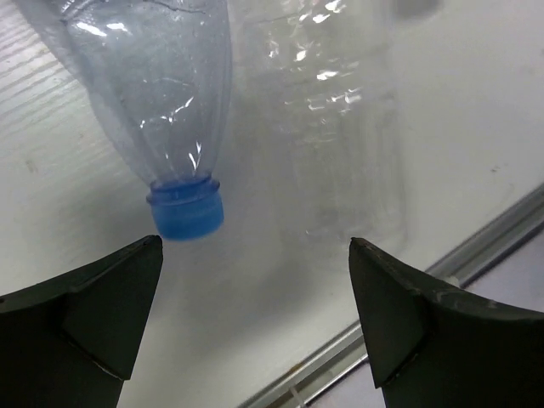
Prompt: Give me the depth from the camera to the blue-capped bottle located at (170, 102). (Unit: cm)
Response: Approximately 16.0 cm

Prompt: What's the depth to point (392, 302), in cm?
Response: Approximately 9.6 cm

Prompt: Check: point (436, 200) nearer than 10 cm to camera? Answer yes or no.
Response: No

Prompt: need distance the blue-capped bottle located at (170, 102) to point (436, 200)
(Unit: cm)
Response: Approximately 19.4 cm

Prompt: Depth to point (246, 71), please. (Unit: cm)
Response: Approximately 16.8 cm

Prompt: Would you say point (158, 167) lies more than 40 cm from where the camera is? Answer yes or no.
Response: No

